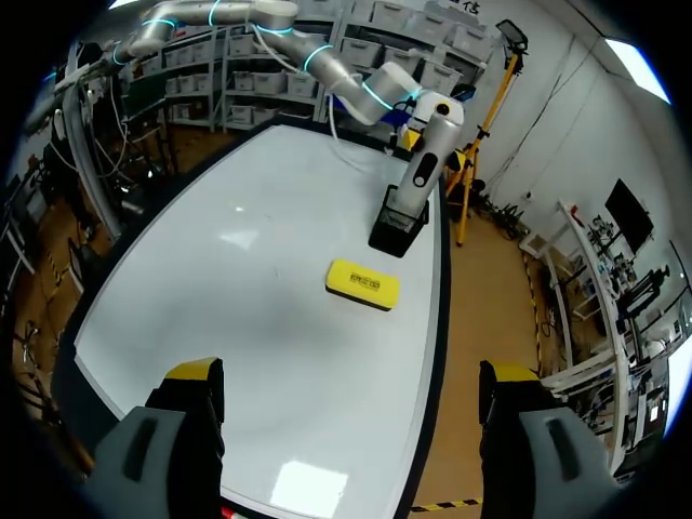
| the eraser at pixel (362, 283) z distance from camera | 33.9 centimetres. |
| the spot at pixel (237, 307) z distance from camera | 29.5 centimetres. |
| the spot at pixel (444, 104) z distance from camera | 28.7 centimetres. |
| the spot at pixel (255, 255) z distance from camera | 35.2 centimetres. |
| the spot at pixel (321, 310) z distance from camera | 32.5 centimetres. |
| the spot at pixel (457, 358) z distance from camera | 115.8 centimetres. |
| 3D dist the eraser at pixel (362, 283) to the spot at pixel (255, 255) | 18.0 centimetres. |
